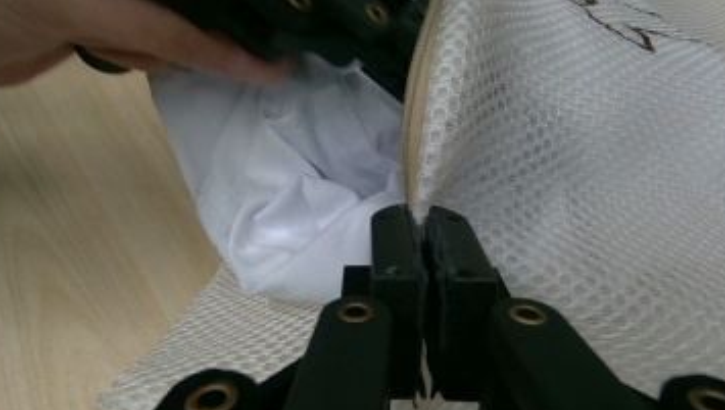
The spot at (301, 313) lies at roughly 16.1 cm from the camera.
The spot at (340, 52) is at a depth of 12.4 cm.
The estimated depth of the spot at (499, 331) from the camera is 6.5 cm.
